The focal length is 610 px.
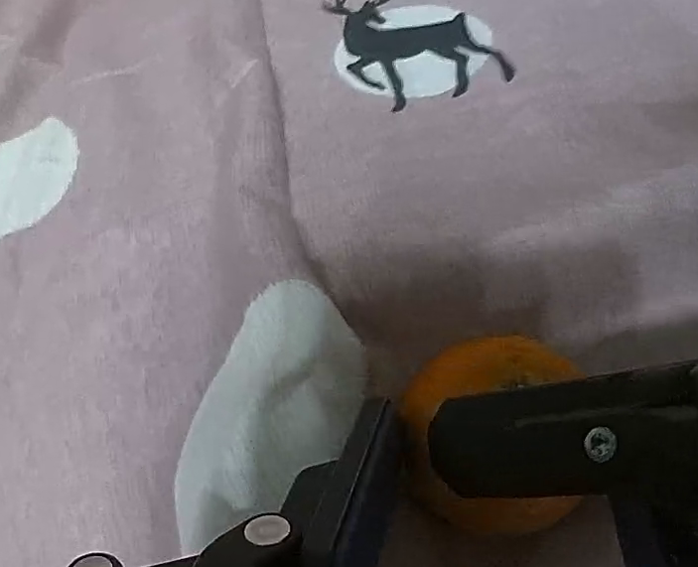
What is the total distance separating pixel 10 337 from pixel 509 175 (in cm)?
18.3

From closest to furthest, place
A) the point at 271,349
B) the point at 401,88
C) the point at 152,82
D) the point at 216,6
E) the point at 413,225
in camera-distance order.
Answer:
1. the point at 271,349
2. the point at 413,225
3. the point at 401,88
4. the point at 152,82
5. the point at 216,6

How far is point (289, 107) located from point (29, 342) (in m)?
0.13

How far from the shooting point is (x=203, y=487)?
5.07 inches

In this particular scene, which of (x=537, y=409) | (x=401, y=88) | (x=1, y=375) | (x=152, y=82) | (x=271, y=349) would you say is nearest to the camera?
(x=537, y=409)

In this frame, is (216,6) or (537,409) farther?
(216,6)

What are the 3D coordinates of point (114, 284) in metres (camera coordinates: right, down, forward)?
(-0.082, 0.001, 0.201)

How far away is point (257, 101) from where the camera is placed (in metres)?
0.23

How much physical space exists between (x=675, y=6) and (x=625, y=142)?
0.382 ft

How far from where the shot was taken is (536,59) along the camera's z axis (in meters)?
0.23

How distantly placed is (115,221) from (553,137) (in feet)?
0.53

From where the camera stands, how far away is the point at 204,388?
0.569ft

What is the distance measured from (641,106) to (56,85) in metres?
0.28

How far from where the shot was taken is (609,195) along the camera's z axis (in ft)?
0.50

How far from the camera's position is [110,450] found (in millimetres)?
167

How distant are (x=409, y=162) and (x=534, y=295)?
7.0cm

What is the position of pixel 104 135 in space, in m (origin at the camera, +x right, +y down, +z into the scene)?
(-0.109, -0.061, 0.247)

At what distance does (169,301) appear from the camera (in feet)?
0.63

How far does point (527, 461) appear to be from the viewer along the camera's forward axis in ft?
0.28

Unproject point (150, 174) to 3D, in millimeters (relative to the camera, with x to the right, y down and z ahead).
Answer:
(-78, -40, 227)

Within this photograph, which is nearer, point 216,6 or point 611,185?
point 611,185

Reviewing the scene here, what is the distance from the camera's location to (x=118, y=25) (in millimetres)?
307

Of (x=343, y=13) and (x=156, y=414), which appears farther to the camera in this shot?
(x=343, y=13)
